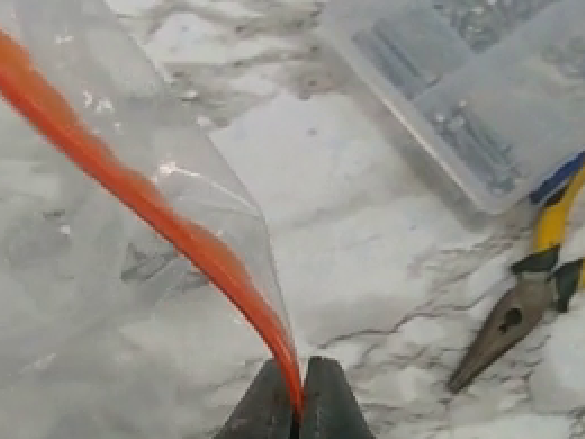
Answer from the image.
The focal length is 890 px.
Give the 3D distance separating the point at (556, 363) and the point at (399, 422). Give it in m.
0.083 metres.
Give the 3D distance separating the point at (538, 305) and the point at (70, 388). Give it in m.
0.219 metres.
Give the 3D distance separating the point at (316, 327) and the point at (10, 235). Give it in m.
0.149 metres.
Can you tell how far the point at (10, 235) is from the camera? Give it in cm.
42.0 centimetres.
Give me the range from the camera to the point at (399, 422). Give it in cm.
39.8 centimetres.
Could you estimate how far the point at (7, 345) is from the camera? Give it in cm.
39.9 centimetres.
